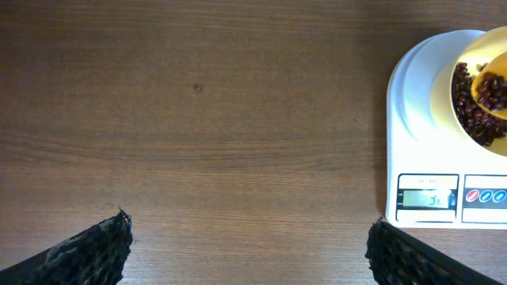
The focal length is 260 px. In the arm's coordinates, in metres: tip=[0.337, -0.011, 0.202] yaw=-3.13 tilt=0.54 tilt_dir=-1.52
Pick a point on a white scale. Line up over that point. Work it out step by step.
White scale: pixel (446, 182)
Where the gripper would land: (256, 186)
Error right in the image: about 0.213 m
Error up in the image: about 0.009 m
Image right, in the arm's axes = (cos(yaw), sin(yaw)) = (cos(-3.13), sin(-3.13)) = (-1.000, -0.012)
Image up, in the arm's axes = (-sin(yaw), cos(yaw)) = (0.012, -1.000)
Move = error right * image right + error up * image up = 0.213 * (-1.000, -0.012) + 0.009 * (0.012, -1.000) = (-0.213, -0.012) m
Goal = tip + move = (0.337, -0.011) + (-0.213, -0.012) = (0.124, -0.023) m
Distance to move = sqrt((-0.213)^2 + (-0.012)^2) = 0.213 m
Lined up to begin with (within 0.02 m)? 0.213 >= 0.02, so no
